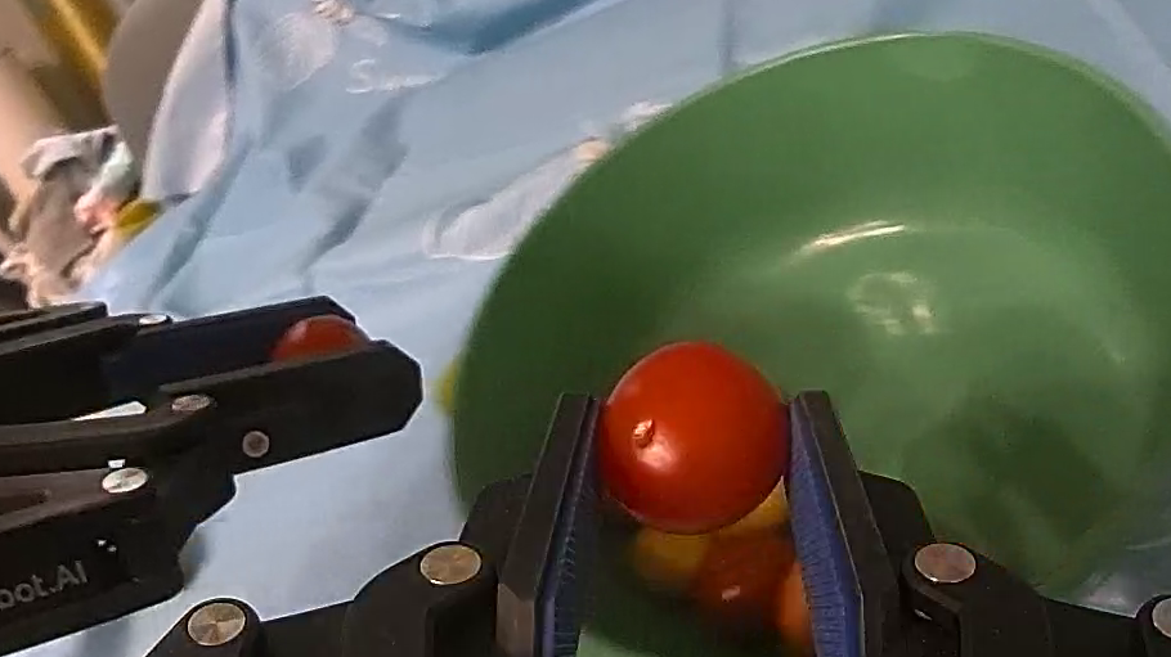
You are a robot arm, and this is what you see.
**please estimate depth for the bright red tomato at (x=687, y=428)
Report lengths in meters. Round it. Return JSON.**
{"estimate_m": 0.11}

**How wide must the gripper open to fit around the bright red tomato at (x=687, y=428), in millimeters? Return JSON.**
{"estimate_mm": 27}

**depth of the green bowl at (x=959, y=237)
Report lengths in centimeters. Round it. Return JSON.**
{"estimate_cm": 26}

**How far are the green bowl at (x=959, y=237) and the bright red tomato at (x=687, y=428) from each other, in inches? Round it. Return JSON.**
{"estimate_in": 7}

